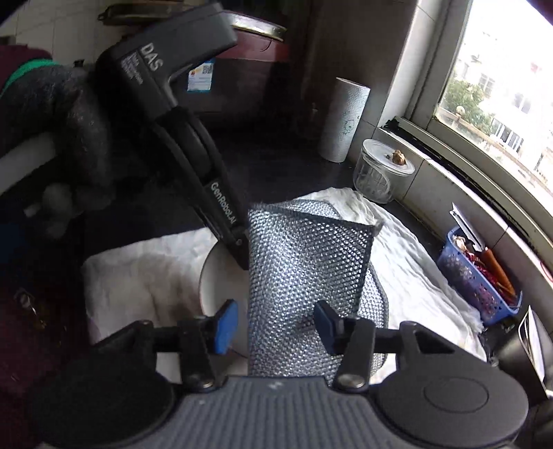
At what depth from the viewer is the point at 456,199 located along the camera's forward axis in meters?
0.368

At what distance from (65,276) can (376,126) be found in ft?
1.939

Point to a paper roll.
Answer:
(341, 119)

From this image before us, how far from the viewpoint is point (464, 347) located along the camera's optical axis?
240 mm

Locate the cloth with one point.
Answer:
(304,269)

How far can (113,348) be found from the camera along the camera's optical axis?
0.062m

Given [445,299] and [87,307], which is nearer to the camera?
[87,307]

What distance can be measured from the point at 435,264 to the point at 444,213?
0.417 ft

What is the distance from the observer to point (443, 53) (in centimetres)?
34.7

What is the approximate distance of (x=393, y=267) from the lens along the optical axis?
0.323 meters

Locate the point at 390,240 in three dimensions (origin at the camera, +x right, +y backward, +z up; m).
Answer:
(0.173, -0.366, 0.004)

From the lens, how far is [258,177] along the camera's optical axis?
1.371ft

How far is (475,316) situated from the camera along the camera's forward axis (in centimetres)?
26.7

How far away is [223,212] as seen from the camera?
0.144m

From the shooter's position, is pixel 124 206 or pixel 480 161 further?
pixel 480 161

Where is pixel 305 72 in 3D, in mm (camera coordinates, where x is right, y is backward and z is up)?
(69, -522, 414)

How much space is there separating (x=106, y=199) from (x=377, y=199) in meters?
0.415

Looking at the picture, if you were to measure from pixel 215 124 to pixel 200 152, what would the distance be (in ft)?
1.390

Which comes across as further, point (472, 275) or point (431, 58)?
point (431, 58)
